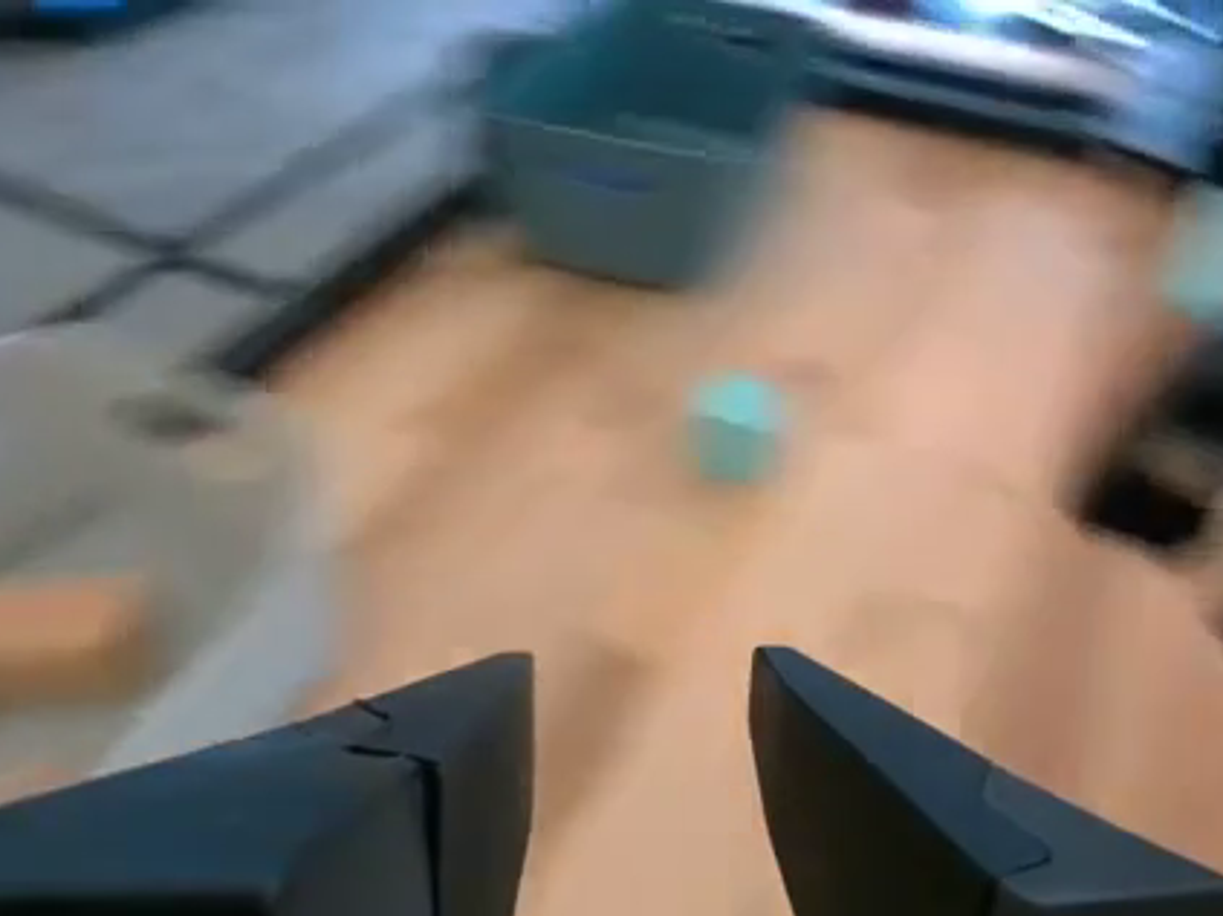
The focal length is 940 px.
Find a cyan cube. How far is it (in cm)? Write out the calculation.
Position in the image: (738, 420)
Edges: (737, 377), (737, 481)
Span in pixels = 481 − 377 = 104 px
Physical span ≈ 4.1 cm
Distance = focal length × physical span / span in pixels = 940 × 4.1 / 104 = 37.1 cm
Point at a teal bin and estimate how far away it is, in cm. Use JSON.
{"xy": [637, 114], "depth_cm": 58.3}
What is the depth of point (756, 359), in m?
0.43
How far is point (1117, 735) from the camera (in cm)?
30.1
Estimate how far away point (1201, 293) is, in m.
0.46
